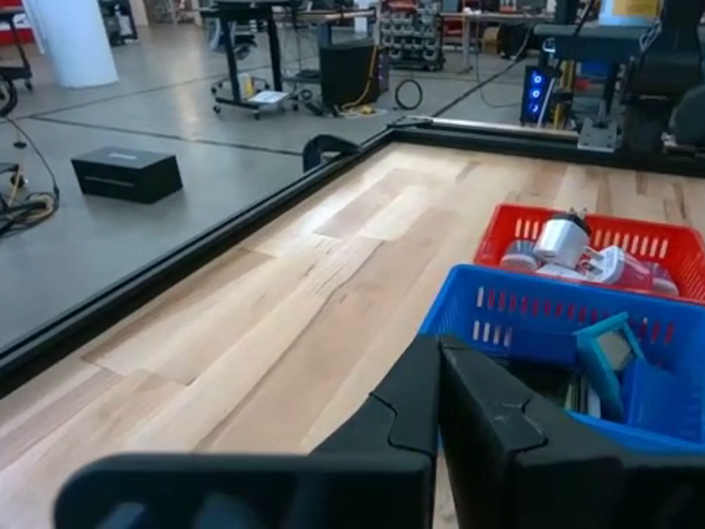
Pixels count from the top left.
What distance is the spot at (140, 46) from the camera at? Tell me briefly.
Answer:
It's 606cm away.
What's the distance from my viewpoint to the spot at (630, 348)? Tell me briefly.
Answer:
Approximately 26cm.
Figure out the depth difference between the spot at (235, 191) and the closer spot at (582, 403)
Tell me briefly.
Answer:
258cm, approximately.
